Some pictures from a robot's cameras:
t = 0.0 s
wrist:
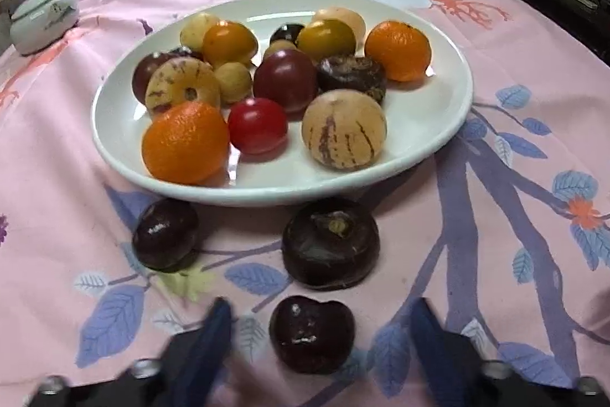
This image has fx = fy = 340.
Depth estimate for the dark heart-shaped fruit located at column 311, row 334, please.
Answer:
11.5 centimetres
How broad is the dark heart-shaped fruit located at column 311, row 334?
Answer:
3.1 centimetres
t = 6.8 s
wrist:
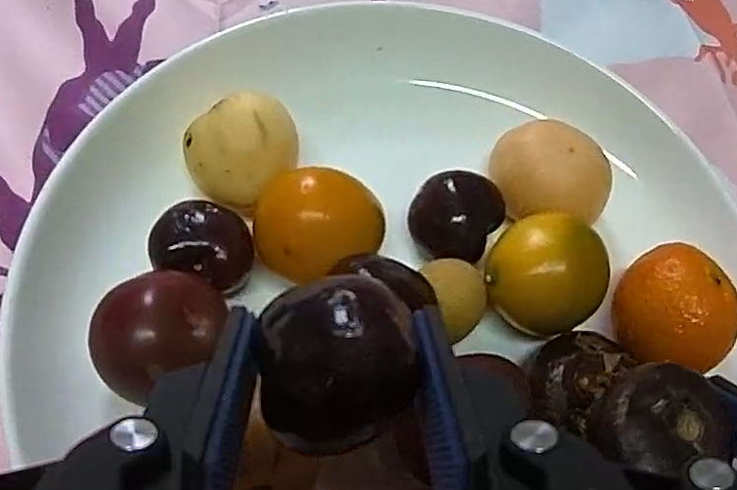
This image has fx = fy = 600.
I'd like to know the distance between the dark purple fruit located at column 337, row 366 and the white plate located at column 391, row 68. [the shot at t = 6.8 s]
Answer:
15.5 centimetres
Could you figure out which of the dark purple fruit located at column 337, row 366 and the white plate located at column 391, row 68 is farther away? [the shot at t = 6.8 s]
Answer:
the white plate
